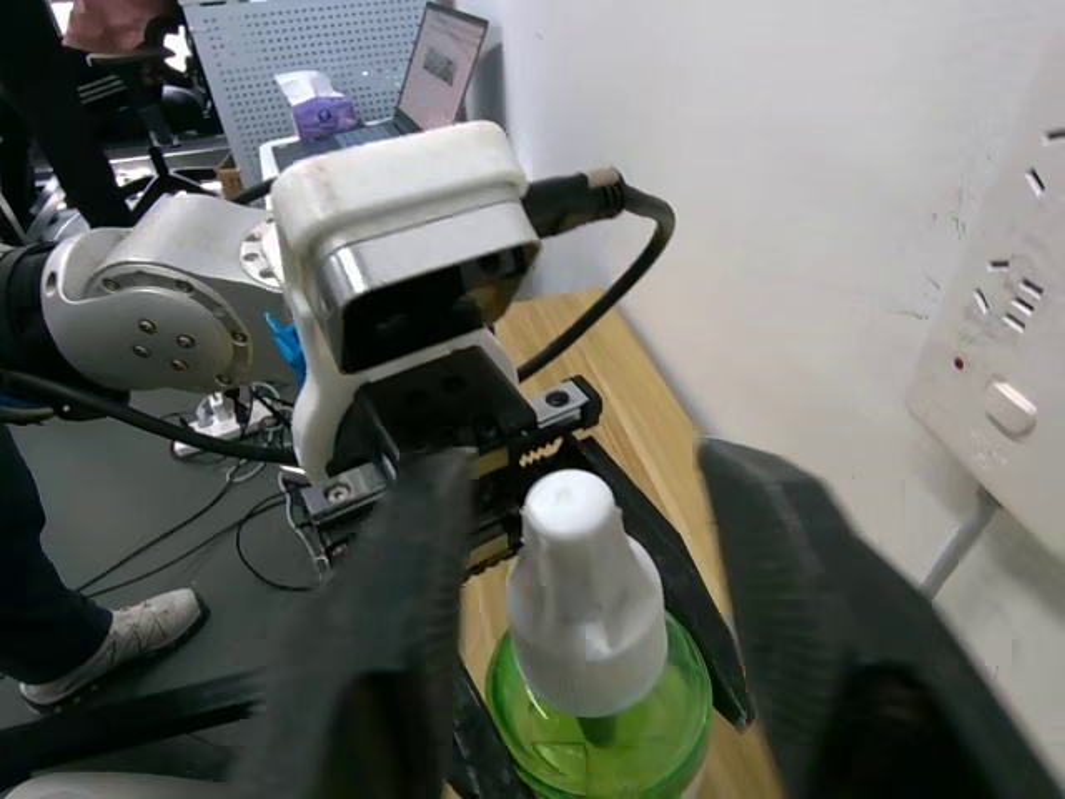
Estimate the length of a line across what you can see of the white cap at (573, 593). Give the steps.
Real span ≈ 2.9 cm
Edges: (508, 598), (661, 587)
Span in the image = √((661 − 508)² + (598 − 587)²) = 153 px
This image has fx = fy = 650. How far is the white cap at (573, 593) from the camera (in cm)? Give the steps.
Distance = focal length × real span ÷ span in the image = 650 × 2.9 ÷ 153 = 12.3 cm
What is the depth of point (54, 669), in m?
0.951
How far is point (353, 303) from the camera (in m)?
0.108
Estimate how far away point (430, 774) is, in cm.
6.9
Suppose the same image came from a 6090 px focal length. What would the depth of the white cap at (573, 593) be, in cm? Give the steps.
Distance = focal length × real span ÷ span in the image = 6090 × 2.9 ÷ 153 = 115.4 cm
